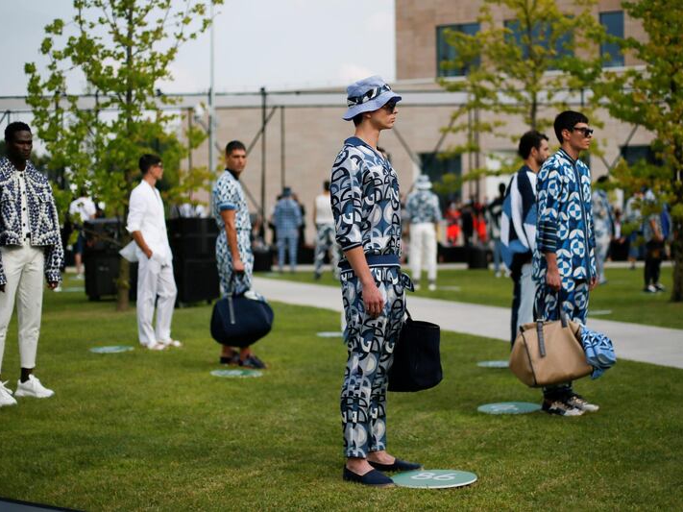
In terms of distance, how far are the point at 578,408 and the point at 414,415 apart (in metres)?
1.14

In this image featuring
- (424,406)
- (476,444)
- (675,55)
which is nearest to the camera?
(476,444)

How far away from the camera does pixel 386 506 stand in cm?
499

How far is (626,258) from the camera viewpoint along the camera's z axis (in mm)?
32137

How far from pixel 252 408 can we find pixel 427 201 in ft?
39.9

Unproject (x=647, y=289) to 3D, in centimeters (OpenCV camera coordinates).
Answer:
(540, 59, 1866)

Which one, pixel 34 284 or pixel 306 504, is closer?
pixel 306 504

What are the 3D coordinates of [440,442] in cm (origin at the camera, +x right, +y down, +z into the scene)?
(61, 115, 652)

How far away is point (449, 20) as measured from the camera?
1860 inches

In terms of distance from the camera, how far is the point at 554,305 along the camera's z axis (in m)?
7.25

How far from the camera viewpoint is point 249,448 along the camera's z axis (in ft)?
21.0

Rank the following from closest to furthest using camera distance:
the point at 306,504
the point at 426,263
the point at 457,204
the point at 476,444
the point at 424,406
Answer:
the point at 306,504, the point at 476,444, the point at 424,406, the point at 426,263, the point at 457,204

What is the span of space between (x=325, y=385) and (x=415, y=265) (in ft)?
36.9

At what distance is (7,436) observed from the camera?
670cm

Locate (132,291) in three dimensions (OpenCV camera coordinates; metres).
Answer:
(-3.55, 0.60, 17.97)

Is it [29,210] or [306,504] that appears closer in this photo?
[306,504]

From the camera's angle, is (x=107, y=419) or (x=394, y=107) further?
(x=107, y=419)

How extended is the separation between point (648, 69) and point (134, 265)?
8.73 m

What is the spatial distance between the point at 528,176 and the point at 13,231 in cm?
391

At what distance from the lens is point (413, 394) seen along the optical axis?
27.3ft

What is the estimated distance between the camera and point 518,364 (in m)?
6.88

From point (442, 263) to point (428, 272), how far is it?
40.2 ft

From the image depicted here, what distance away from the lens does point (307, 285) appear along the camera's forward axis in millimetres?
21473
